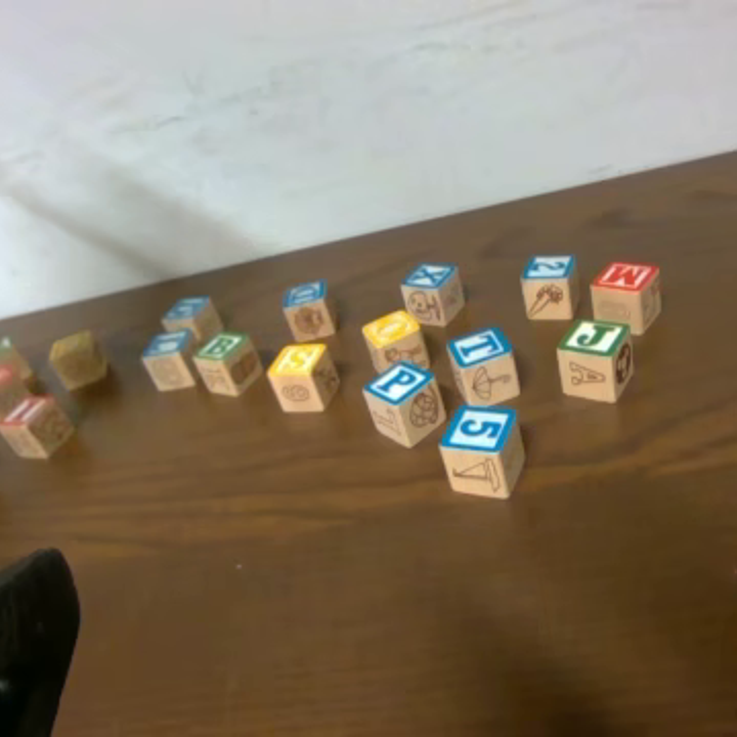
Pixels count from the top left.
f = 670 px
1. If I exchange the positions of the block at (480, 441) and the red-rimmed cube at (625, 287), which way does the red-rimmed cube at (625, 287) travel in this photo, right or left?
Left.
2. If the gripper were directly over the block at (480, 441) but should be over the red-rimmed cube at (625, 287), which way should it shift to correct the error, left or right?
Right.
